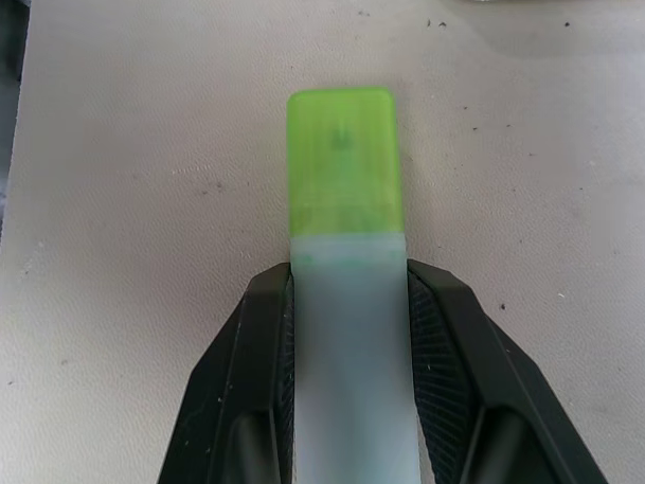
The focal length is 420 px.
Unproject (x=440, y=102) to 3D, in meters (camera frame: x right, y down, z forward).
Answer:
(0.031, -0.037, 0.109)

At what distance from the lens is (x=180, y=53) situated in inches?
4.28

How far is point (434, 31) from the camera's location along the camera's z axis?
0.113 meters

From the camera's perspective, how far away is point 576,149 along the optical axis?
109 millimetres

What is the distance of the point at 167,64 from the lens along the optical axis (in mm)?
108

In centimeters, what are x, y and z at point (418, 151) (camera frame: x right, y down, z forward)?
(2.4, -2.3, 10.6)

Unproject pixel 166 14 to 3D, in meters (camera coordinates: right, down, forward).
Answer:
(-0.042, -0.062, 0.110)

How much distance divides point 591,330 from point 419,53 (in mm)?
82

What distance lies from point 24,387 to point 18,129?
0.064 meters

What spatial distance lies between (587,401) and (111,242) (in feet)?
0.385

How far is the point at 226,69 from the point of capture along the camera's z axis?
0.108 m

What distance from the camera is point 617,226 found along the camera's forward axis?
10.5 centimetres

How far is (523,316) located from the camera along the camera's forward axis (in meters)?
0.100

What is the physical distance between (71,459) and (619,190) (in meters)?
0.145

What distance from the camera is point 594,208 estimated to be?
0.106 m

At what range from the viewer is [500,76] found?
0.365 feet

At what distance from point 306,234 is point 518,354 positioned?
1.74 inches

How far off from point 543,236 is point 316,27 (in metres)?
0.080
